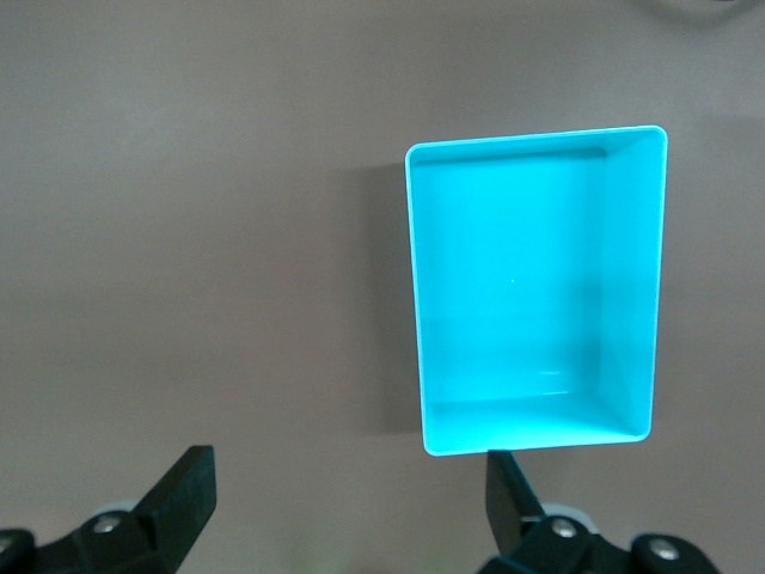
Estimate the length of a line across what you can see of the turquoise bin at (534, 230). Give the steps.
True size ≈ 25.8 cm
Edges: (415, 299), (658, 283)
Size in pixels = √((658 - 415)² + (299 - 283)²) = 244 px
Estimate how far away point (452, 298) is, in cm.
56.0
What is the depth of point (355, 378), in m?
0.58
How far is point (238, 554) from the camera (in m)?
0.64
